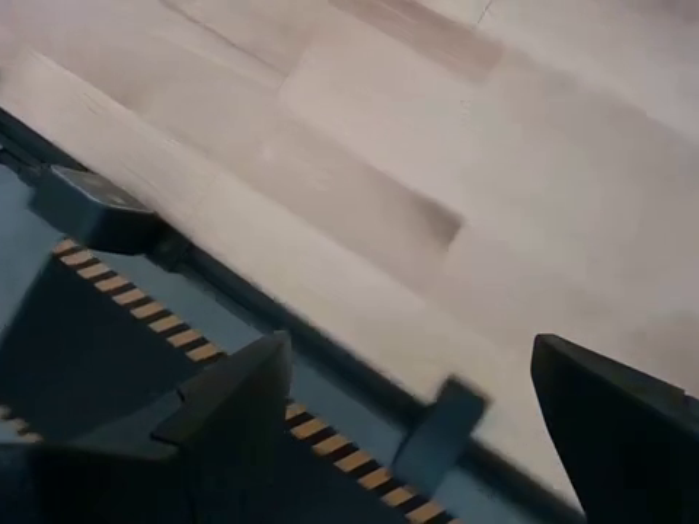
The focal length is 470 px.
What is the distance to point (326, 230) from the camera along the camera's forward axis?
26.6 centimetres

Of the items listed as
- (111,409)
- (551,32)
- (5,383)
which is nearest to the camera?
(551,32)

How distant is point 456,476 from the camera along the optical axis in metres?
0.24

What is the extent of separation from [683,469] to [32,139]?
37.3 cm

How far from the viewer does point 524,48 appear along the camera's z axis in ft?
0.82

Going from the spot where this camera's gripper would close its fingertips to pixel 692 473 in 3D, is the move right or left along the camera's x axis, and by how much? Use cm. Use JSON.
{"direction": "right", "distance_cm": 2.9}

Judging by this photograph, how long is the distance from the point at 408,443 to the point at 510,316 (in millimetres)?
83

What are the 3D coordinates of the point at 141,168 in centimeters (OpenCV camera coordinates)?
(-12.7, -5.8, 29.5)

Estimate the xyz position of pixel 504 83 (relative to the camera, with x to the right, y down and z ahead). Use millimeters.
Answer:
(84, -96, 251)

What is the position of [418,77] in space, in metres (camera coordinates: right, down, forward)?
(0.039, -0.103, 0.262)

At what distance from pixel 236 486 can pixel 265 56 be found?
0.864 ft

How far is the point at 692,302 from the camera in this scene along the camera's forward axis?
0.727 feet

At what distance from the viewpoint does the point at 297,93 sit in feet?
0.91

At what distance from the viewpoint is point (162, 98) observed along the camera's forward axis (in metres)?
0.30

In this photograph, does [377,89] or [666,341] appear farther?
[377,89]

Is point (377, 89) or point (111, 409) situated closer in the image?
point (377, 89)

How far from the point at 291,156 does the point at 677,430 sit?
9.51 inches

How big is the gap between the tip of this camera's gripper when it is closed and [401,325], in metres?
0.14

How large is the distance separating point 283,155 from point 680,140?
0.691ft

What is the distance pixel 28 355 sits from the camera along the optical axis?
128.9cm

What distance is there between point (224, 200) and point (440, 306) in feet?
0.46

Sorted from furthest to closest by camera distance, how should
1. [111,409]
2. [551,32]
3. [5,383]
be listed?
[5,383] → [111,409] → [551,32]

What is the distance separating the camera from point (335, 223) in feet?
0.87

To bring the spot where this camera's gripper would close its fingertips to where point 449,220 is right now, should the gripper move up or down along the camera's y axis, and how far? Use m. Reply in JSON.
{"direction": "up", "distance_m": 0.042}

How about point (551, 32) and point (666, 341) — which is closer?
point (666, 341)

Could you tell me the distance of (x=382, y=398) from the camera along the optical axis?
0.25 metres

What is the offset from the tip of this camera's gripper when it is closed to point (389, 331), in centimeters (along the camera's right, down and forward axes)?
(0.7, 1.8, 14.5)
